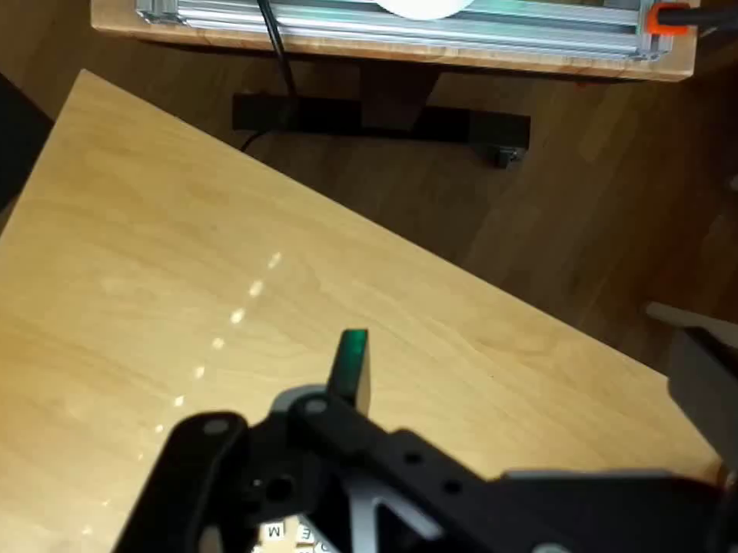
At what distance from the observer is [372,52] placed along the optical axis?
0.624 meters

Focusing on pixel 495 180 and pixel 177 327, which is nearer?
pixel 177 327

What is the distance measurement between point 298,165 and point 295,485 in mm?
1322

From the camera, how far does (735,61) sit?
1354mm

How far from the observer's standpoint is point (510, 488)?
8.2 centimetres

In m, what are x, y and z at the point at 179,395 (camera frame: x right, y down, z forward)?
(-0.193, 0.123, 0.598)

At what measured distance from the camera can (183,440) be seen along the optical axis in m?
0.107

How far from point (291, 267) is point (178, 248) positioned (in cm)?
11.4

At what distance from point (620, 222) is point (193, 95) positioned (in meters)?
1.101

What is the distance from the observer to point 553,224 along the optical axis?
1.396 m

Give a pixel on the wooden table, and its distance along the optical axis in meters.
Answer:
(175, 223), 0.587 meters

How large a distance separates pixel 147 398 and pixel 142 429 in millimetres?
34

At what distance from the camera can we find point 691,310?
1412mm

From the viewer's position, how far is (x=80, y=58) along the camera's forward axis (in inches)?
55.21

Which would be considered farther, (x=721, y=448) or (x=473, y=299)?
(x=473, y=299)

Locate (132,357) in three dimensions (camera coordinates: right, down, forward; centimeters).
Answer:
(-23.9, 8.3, 59.6)

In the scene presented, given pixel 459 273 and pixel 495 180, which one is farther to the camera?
pixel 495 180

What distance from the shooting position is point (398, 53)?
61.8 cm
